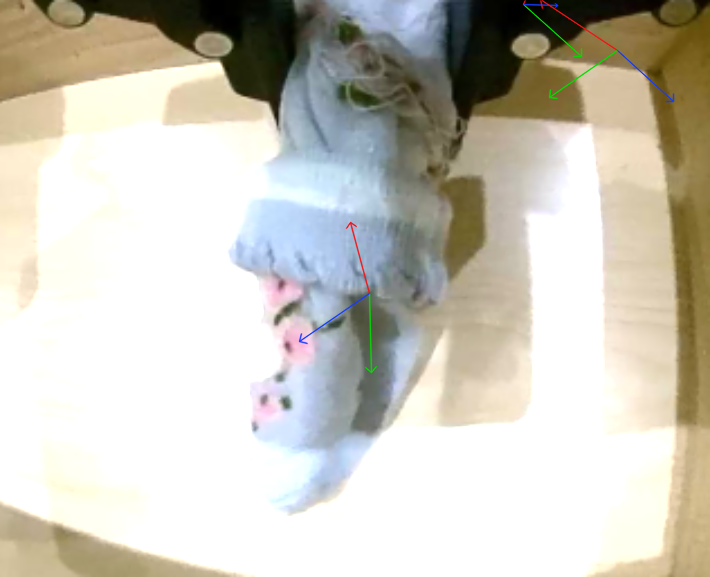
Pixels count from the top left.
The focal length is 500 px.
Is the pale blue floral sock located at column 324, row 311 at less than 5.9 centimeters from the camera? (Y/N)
N
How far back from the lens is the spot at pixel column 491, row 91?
8.9 centimeters
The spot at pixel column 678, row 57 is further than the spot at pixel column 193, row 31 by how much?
4.6 centimeters
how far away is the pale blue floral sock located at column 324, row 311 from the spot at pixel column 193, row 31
5.5 centimeters
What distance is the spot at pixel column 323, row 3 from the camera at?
8.6 centimeters
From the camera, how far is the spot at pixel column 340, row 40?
8.2 centimeters
